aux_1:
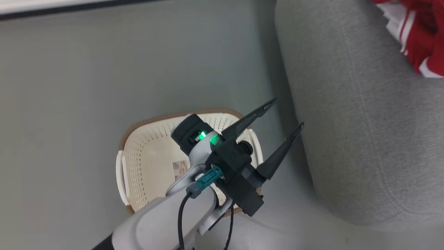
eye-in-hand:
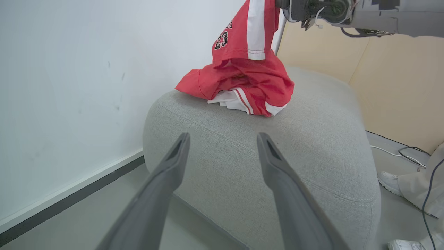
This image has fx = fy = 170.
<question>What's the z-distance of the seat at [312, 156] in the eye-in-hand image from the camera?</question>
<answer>about 30.9cm</answer>
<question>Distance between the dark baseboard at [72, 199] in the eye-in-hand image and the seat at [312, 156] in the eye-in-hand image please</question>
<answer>about 63.1cm</answer>
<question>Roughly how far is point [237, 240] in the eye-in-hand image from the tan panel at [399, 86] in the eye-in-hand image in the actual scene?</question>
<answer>about 143.8cm</answer>
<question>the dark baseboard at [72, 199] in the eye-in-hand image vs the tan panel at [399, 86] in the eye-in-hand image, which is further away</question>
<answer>the tan panel</answer>
